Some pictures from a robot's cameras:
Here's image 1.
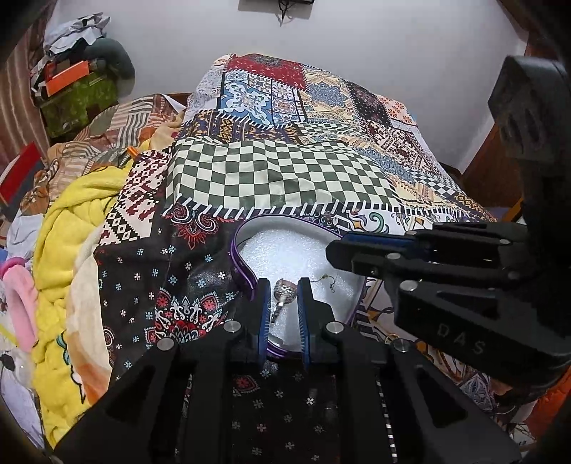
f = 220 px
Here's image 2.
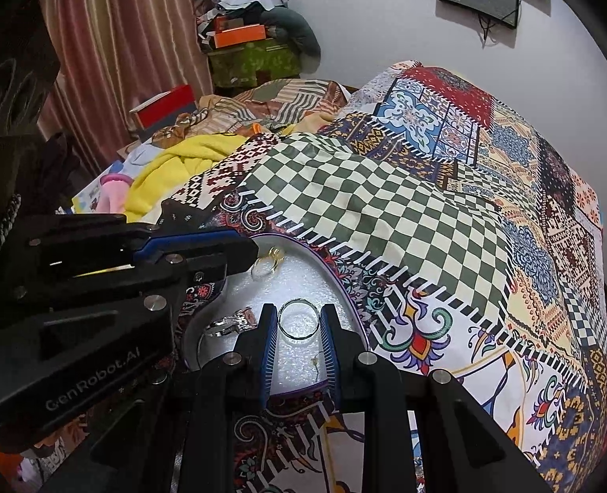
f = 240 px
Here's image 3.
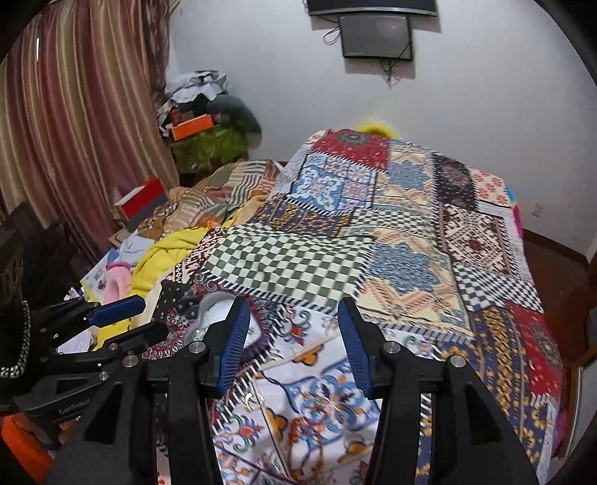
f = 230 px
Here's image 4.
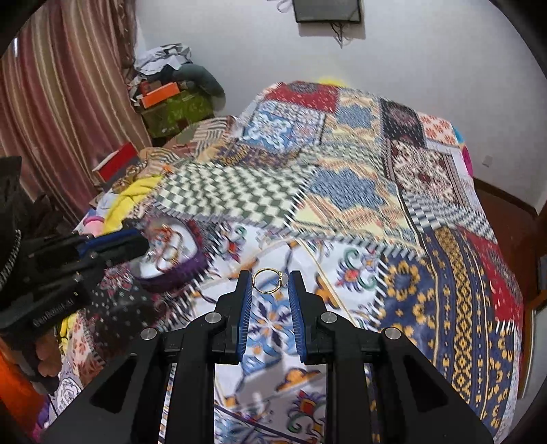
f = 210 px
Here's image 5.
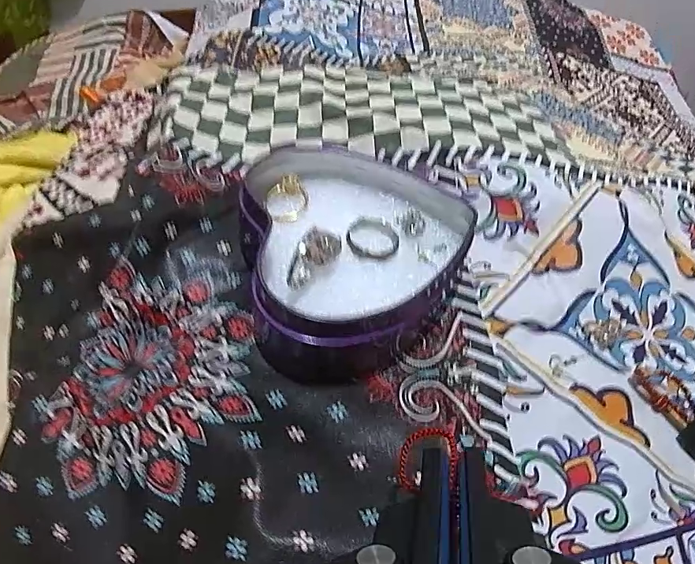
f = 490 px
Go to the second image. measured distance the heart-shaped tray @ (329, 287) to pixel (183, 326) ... 3 inches
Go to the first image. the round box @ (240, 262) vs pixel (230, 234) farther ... Pixel (230, 234)
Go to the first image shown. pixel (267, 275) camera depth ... 6 inches
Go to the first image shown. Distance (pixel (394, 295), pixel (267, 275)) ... 3 inches
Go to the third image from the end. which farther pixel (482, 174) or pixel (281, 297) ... Pixel (482, 174)
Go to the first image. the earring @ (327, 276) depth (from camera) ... 6 inches
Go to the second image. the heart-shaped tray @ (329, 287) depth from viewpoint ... 6 inches
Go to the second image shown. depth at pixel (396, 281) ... 6 inches
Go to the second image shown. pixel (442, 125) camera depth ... 15 inches
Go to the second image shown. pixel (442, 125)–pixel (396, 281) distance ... 17 inches
